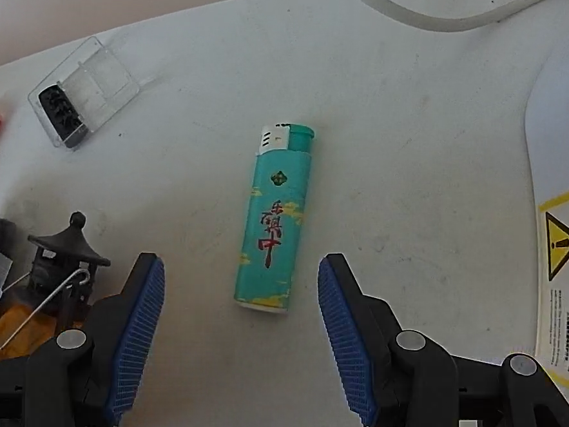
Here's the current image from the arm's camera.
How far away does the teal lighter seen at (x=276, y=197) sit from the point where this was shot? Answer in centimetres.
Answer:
about 16.1 centimetres
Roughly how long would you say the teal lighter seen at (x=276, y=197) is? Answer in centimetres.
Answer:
about 7.8 centimetres
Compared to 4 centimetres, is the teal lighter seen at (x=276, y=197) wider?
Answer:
no
